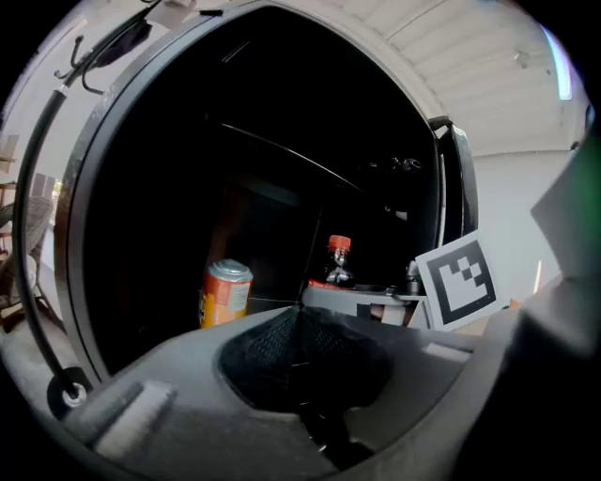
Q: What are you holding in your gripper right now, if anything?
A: nothing that can be seen
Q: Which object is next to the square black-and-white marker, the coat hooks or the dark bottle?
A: the dark bottle
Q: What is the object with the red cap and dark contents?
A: a bottle
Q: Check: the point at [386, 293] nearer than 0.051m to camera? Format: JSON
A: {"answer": false}
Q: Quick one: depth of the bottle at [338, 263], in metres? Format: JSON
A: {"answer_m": 0.180}
